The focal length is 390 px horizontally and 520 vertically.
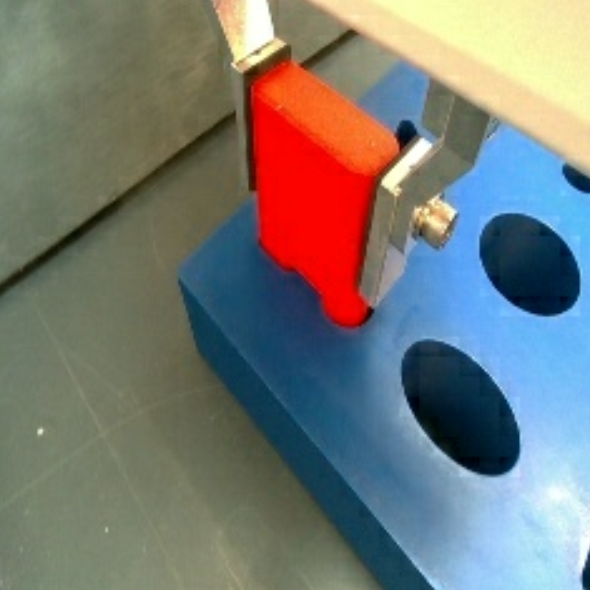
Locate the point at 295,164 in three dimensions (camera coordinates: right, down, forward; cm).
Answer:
(0.0, -3.2, 12.9)

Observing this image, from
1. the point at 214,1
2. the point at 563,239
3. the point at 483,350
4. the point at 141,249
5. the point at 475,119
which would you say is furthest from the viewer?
the point at 141,249

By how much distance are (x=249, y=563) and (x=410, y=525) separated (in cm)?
7.4

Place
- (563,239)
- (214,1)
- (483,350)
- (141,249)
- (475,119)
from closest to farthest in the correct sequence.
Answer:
(475,119), (214,1), (483,350), (563,239), (141,249)

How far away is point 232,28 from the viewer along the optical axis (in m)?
0.126

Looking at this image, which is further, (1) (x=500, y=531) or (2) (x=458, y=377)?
(2) (x=458, y=377)

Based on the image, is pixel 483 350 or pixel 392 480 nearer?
pixel 392 480

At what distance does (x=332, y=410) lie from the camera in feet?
0.463

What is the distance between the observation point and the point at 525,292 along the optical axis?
0.206 meters

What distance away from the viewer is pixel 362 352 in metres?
0.151

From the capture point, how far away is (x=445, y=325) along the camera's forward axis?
0.156m

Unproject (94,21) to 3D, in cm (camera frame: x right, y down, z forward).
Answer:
(-11.7, -11.9, 22.6)

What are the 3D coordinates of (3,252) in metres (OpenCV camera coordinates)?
(-0.159, -0.018, 0.212)

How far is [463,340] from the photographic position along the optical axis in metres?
0.153

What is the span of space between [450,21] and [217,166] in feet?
0.714

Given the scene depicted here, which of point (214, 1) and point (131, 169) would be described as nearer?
point (214, 1)

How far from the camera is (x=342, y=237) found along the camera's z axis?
129 millimetres

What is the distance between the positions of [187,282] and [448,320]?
108 mm

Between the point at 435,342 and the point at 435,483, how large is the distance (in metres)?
0.042

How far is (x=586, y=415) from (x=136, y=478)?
183 mm

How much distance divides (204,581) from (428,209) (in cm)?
13.9

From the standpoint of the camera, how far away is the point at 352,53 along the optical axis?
325mm

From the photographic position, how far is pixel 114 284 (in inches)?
8.74
